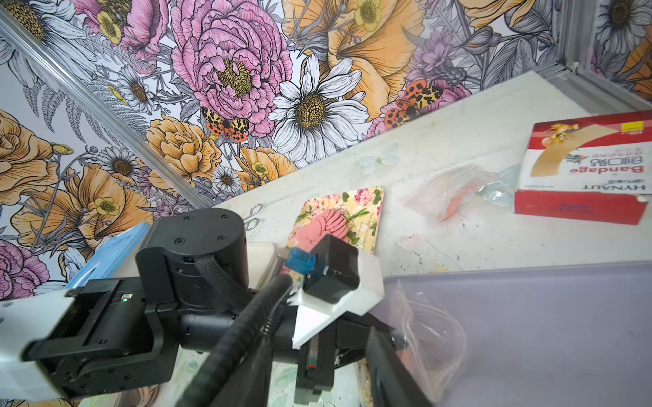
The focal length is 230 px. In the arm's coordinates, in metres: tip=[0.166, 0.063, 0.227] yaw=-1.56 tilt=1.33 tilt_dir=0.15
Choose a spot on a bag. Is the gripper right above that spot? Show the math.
Bag: at (434, 334)
Where the gripper would land: below the image
Gap right in the image ~ 0.029 m
Gap up in the image ~ 0.076 m
Image right, in the arm's axes = (cos(yaw), sin(yaw)) = (cos(-1.56), sin(-1.56)) = (0.011, -1.000)
Image up, in the arm's axes = (-sin(yaw), cos(yaw)) = (1.000, 0.011)
Move = gap right * image right + gap up * image up = 0.029 * (0.011, -1.000) + 0.076 * (1.000, 0.011) = (0.076, -0.028) m
Target = tip + move = (0.166, 0.063) + (0.076, -0.028) = (0.242, 0.035) m
Length of the move = sqrt(0.076**2 + (-0.028)**2) = 0.081 m
Lined up (within 0.02 m)? 0.081 >= 0.02, so no
